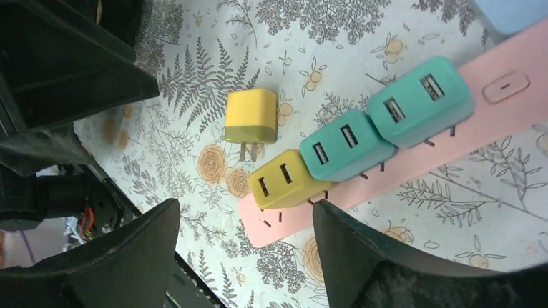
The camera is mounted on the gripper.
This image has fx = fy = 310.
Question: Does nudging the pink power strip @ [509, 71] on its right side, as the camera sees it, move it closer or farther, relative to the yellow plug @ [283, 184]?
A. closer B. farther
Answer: A. closer

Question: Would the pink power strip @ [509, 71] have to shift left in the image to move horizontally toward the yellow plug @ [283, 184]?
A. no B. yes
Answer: B. yes

